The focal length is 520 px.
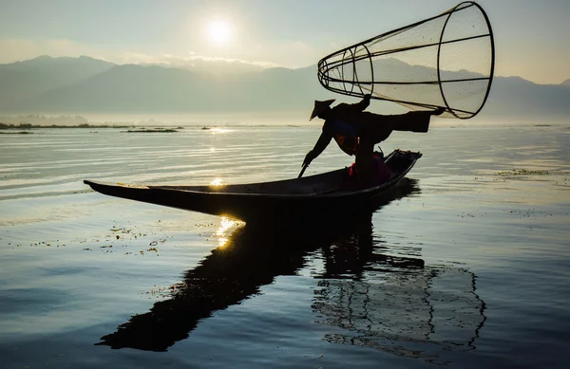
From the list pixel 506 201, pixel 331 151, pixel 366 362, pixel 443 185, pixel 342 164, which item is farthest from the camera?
pixel 331 151

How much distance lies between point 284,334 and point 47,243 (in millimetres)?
7596

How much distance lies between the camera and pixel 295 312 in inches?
276

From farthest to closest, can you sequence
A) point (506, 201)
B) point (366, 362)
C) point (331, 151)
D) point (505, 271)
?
1. point (331, 151)
2. point (506, 201)
3. point (505, 271)
4. point (366, 362)

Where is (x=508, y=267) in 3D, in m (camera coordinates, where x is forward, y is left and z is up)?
(9.30, -3.99, -1.49)

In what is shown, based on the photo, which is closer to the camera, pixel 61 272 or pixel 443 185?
pixel 61 272

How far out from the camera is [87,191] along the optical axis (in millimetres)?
20453

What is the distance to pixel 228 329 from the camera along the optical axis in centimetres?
641

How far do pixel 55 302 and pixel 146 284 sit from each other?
4.62ft

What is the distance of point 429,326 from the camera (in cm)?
641

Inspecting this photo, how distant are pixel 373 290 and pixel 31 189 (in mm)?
17094

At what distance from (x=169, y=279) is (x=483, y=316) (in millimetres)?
4926

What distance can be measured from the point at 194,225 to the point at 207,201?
4.07m

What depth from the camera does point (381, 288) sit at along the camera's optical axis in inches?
319

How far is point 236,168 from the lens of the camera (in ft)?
99.9

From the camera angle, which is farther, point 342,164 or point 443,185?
point 342,164

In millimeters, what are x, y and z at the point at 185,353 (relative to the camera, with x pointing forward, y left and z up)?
(5754, 1095, -1865)

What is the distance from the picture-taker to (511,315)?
22.5ft

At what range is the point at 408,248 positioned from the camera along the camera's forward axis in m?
11.1

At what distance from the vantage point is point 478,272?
8992 mm

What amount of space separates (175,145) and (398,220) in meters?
47.0

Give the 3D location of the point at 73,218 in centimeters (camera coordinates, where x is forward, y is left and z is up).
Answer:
(1469, 595, -96)

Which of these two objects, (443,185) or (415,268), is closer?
(415,268)
